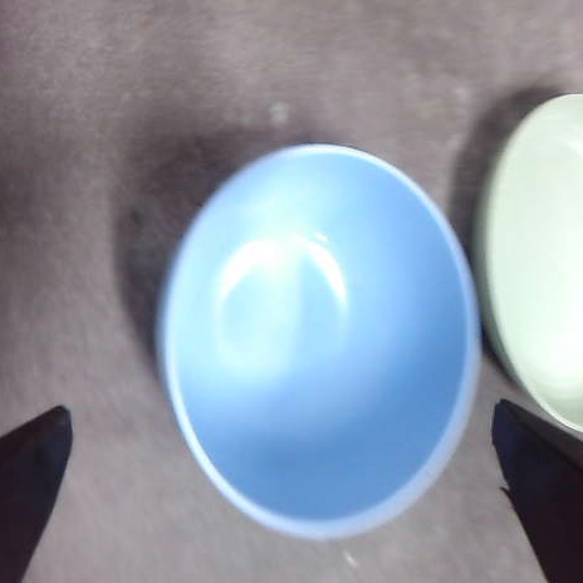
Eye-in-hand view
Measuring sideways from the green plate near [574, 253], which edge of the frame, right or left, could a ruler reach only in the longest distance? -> left
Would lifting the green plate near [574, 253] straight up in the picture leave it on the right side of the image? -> yes
